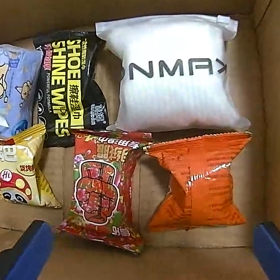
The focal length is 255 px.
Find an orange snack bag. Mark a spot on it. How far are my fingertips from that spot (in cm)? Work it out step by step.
Where the fingertips would meet: at (156, 219), depth ~ 12.9 cm
Orange snack bag: at (200, 181), depth ~ 19.7 cm
Forward = object depth - fingertip depth = 19.7 - 12.9 = 6.8 cm
Right of the fingertips ~ 3.5 cm
Down from the fingertips ~ -1.1 cm
Straight-line distance = sqrt(forward**2 + right**2 + down**2) = sqrt(6.8**2 + 3.5**2 + (-1.1)**2) = 7.7 cm
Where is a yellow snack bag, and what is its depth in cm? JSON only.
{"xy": [20, 173], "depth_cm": 22.4}
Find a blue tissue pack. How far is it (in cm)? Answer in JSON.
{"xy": [5, 86], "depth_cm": 21.2}
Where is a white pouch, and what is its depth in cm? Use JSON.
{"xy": [175, 78], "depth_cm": 19.3}
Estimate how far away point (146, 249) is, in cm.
23.5
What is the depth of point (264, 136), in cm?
24.0
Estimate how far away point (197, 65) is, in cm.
19.2
